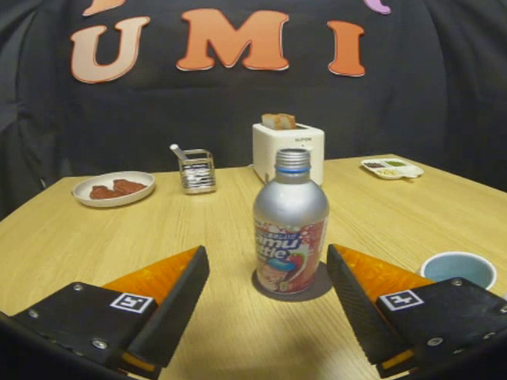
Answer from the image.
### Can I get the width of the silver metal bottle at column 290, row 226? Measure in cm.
6.0 centimetres

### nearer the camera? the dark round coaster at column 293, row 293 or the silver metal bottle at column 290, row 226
the silver metal bottle

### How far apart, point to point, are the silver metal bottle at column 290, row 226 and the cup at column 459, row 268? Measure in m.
0.157 metres

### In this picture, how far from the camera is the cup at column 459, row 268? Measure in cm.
14.1 centimetres

